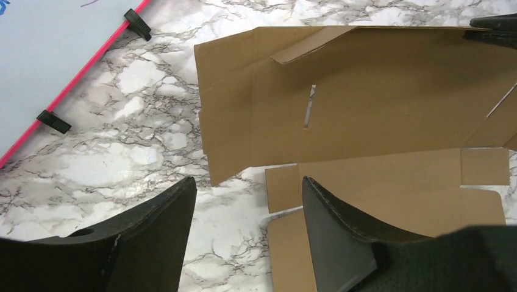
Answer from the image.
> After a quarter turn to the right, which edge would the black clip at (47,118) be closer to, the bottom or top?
top
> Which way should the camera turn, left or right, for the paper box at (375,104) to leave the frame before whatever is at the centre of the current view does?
left
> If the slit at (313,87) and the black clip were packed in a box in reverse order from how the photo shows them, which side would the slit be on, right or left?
left
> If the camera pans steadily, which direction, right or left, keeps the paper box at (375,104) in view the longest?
right
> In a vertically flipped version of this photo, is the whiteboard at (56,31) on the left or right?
left
